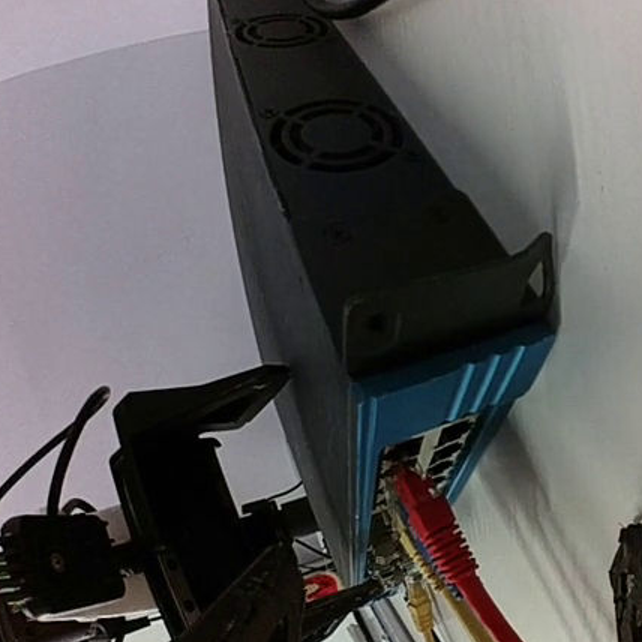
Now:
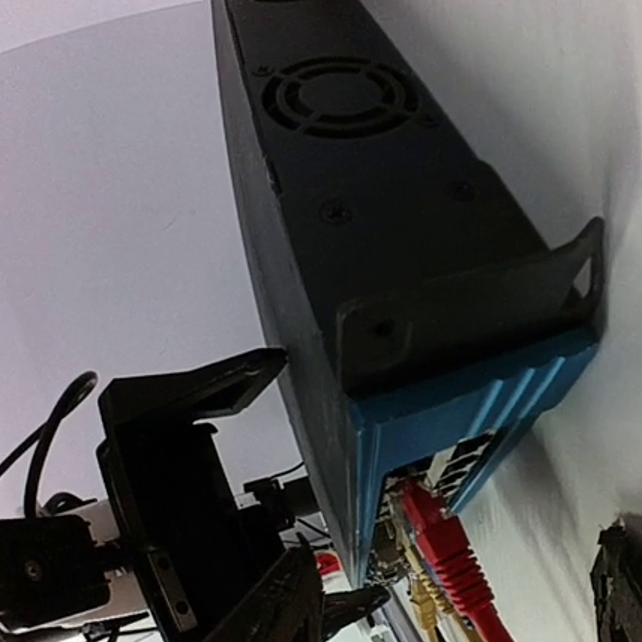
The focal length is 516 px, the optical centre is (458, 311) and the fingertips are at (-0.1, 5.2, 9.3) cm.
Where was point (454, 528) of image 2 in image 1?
[442, 505]
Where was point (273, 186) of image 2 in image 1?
[284, 213]
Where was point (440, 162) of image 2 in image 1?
[421, 191]
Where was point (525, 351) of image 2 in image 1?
[493, 341]
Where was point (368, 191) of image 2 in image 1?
[362, 216]
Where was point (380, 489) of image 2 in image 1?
[377, 471]
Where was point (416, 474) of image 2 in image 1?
[407, 459]
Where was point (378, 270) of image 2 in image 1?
[372, 280]
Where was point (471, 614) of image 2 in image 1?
[459, 582]
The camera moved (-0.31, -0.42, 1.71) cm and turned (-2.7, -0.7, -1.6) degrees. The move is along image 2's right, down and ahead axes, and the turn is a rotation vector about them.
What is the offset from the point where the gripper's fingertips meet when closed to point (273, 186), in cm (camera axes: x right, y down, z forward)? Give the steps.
Same point in image 1: (284, 213)
Lens distortion: too large to triangulate
Depth by eye ≈ 9.1 cm
Right of the camera ≈ -3.5 cm
Down from the camera ≈ -2.4 cm
From the fingertips = (right, down, depth) - fingertips = (-3.5, -2.4, 9.1) - (-0.1, 5.2, 9.3) = (-3.4, -7.6, -0.2) cm
Is that point where the fingertips would close? no
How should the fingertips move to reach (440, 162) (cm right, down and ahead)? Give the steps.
Same point in image 1: (421, 191)
Lens distortion: small
With the camera's turn undone = (421, 191) rotated by (2.7, 0.7, 1.6) degrees = (431, 164)
Shift in x = 431 - 440 = -9 px, too small to triangulate
Depth by eye ≈ 10.2 cm
Right of the camera = (x - centre x) * depth / focal length = (440 - 458) * 10.2 / 516 = -0.4 cm
Down from the camera = (y - centre y) * depth / focal length = (162 - 311) * 10.2 / 516 = -2.9 cm
From the fingertips = (right, down, depth) - fingertips = (-0.4, -2.9, 10.2) - (-0.1, 5.2, 9.3) = (-0.3, -8.1, 0.9) cm
Is that point where the fingertips would close? no
